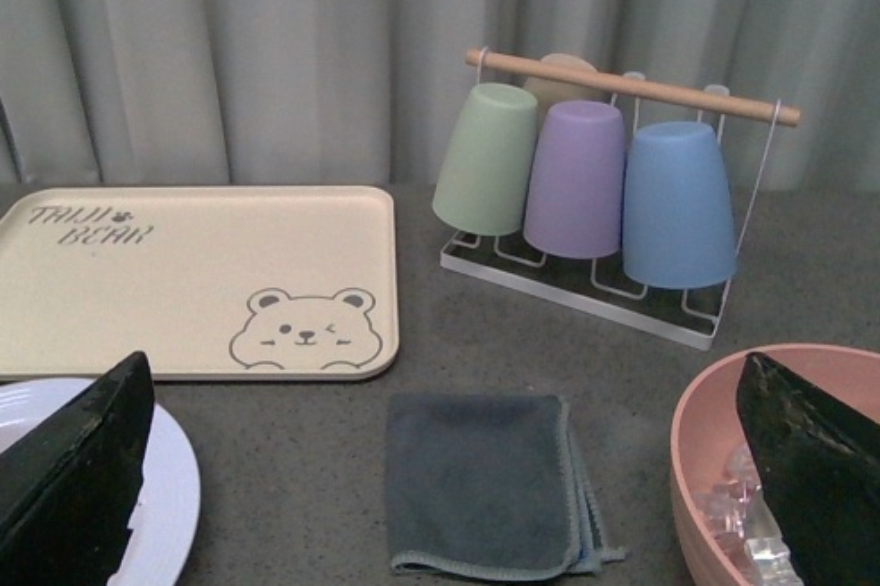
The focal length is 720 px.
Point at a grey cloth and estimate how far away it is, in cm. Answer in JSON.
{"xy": [489, 483], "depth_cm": 43.0}
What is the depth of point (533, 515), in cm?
41.0
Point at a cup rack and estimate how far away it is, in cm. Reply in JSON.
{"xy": [580, 292], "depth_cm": 59.6}
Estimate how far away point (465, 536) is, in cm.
39.9
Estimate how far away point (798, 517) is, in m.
0.09
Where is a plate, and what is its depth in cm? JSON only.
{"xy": [165, 486], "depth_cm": 40.3}
